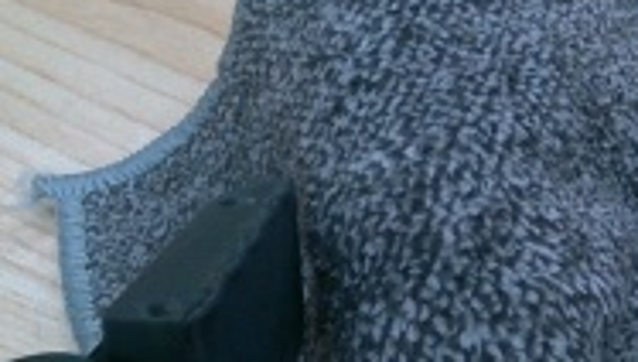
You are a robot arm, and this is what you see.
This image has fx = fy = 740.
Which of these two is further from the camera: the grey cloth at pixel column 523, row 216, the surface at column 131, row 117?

the surface at column 131, row 117

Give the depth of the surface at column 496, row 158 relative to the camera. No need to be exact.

4 inches

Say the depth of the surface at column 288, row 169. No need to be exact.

4 inches

